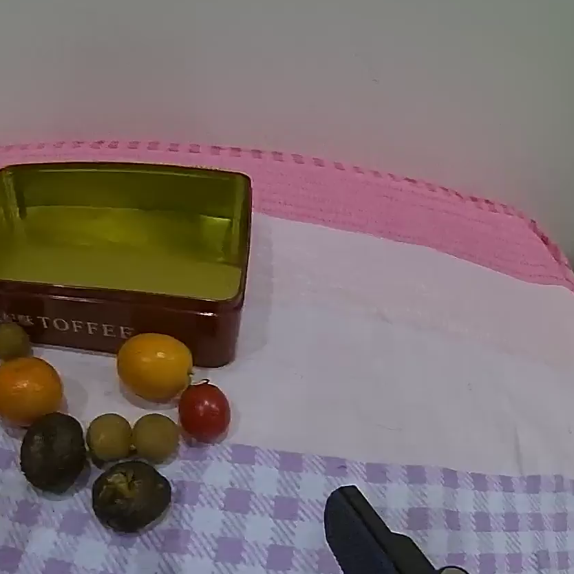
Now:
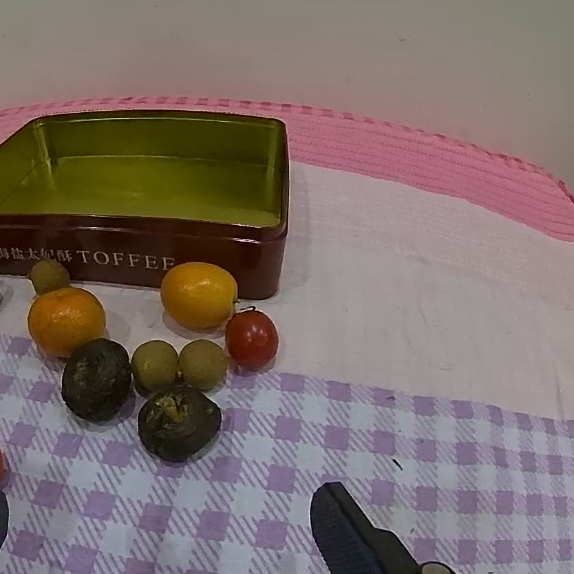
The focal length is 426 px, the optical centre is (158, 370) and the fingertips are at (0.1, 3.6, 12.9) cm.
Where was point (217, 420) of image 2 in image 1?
[168, 494]
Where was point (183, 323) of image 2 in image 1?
[138, 393]
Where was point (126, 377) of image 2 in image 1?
[80, 452]
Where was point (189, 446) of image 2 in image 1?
[140, 520]
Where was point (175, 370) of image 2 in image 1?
[128, 444]
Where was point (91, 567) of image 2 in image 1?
out of view
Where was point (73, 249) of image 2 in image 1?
[34, 315]
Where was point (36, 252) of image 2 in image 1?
out of view
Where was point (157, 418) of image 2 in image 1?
[109, 494]
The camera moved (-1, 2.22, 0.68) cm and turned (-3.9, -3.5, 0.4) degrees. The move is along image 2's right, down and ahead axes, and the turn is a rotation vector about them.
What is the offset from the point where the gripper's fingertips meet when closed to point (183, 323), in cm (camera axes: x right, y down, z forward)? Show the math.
Match in image 1: (138, 393)
Lens distortion: small
Corrected for the turn = (138, 393) rotated by (3.9, 3.5, -0.4) degrees = (164, 364)
Disparity in y = 364 - 323 = 41 px
Pixels from centre = 364 - 370 = -6 px
Depth = (focal length * move down - pixels from centre * move ahead) / disparity = (426 * 2.22 - (-6) * 0.68) / 41 = (945.72 - (-4.08)) / 41 = 949.8 / 41 = 23.2 cm
Right of the camera = (x - centre x) * depth / focal length = (183 - 158) * 23.2 / 426 = 1.4 cm
Down from the camera = (y - centre y) * depth / focal length = (323 - 370) * 23.2 / 426 = -2.6 cm
From the fingertips = (right, down, depth) - fingertips = (1.4, -2.6, 23.2) - (0.1, 3.6, 12.9) = (1.3, -6.2, 10.3) cm
Is that point where the fingertips would close? no
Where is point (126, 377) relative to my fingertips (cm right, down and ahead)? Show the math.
Match in image 1: (80, 452)
Lens distortion: small
Corrected for the turn = (80, 452) rotated by (3.9, 3.5, -0.4) degrees = (108, 422)
Disparity in y = 422 - 377 = 45 px
Pixels from centre = 422 - 370 = 52 px
Depth = (focal length * move down - pixels from centre * move ahead) / disparity = (426 * 2.22 - 52 * 0.68) / 45 = (945.72 - 35.36) / 45 = 910.36 / 45 = 20.2 cm
Right of the camera = (x - centre x) * depth / focal length = (126 - 158) * 20.2 / 426 = -1.5 cm
Down from the camera = (y - centre y) * depth / focal length = (377 - 370) * 20.2 / 426 = 0.3 cm
From the fingertips = (right, down, depth) - fingertips = (-1.5, 0.3, 20.2) - (0.1, 3.6, 12.9) = (-1.6, -3.3, 7.3) cm
Is that point where the fingertips would close? no
